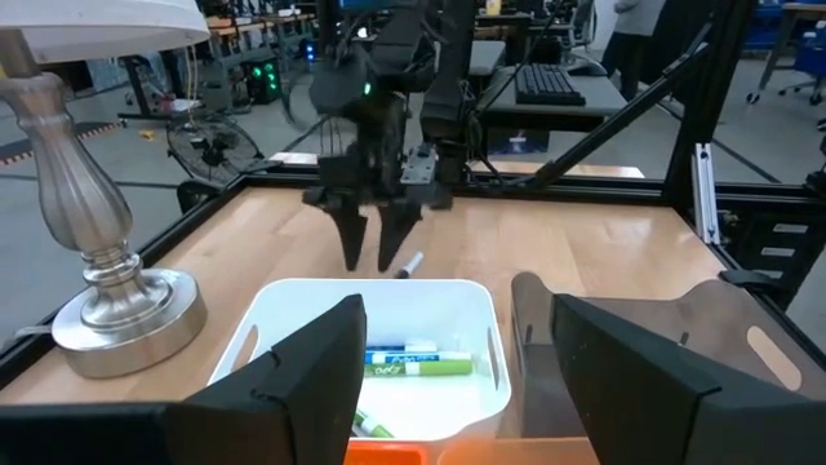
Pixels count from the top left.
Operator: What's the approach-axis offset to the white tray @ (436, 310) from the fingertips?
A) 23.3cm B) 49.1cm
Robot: A
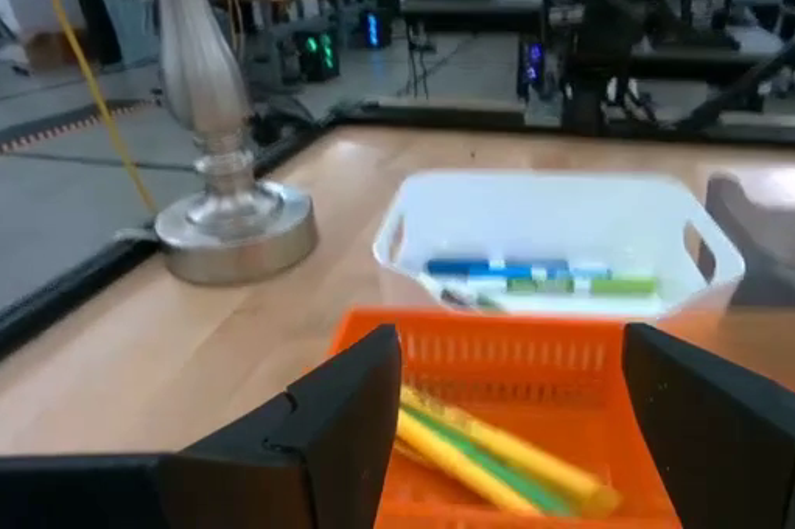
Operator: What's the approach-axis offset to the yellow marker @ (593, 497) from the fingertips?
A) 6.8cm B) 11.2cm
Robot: A
